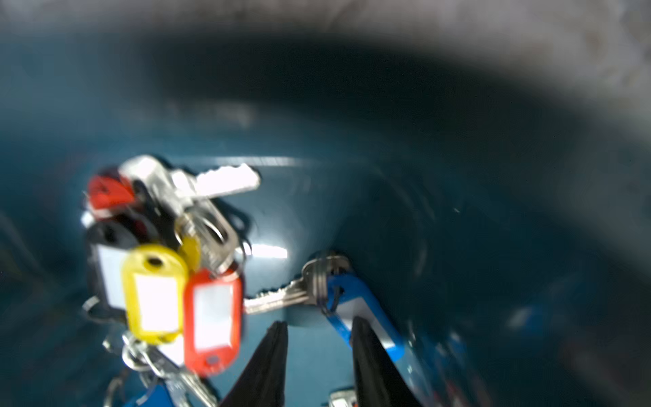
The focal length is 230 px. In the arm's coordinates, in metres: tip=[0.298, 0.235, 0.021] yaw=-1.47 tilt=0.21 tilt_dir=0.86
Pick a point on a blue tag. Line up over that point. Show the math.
Blue tag: pixel (358, 301)
Where the gripper would land: (323, 328)
Error right in the image ≈ 0.014 m
Error up in the image ≈ 0.019 m
Image right, in the arm's axes = (cos(yaw), sin(yaw)) = (cos(-1.47), sin(-1.47)) = (0.101, -0.995)
Image up, in the arm's axes = (-sin(yaw), cos(yaw)) = (0.995, 0.101)
Move = error right · image right + error up · image up = 0.014 · (0.101, -0.995) + 0.019 · (0.995, 0.101) = (0.020, -0.012) m
New position = tip + move = (0.298, 0.235) + (0.020, -0.012) = (0.318, 0.223) m
Distance to move = √(0.020² + (-0.012)²) = 0.023 m
Lined up to begin with (within 0.02 m)? 0.023 ≥ 0.02, so no
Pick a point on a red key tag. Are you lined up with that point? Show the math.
Red key tag: pixel (211, 295)
Where the gripper would land: (323, 328)
Error right in the image ≈ -0.045 m
Error up in the image ≈ 0.016 m
Image right, in the arm's axes = (cos(yaw), sin(yaw)) = (cos(-1.47), sin(-1.47)) = (0.101, -0.995)
Image up, in the arm's axes = (-sin(yaw), cos(yaw)) = (0.995, 0.101)
Move = error right · image right + error up · image up = -0.045 · (0.101, -0.995) + 0.016 · (0.995, 0.101) = (0.011, 0.046) m
New position = tip + move = (0.298, 0.235) + (0.011, 0.046) = (0.309, 0.281) m
Distance to move = √(0.011² + 0.046²) = 0.047 m
Lined up (within 0.02 m)? 0.047 ≥ 0.02, so no
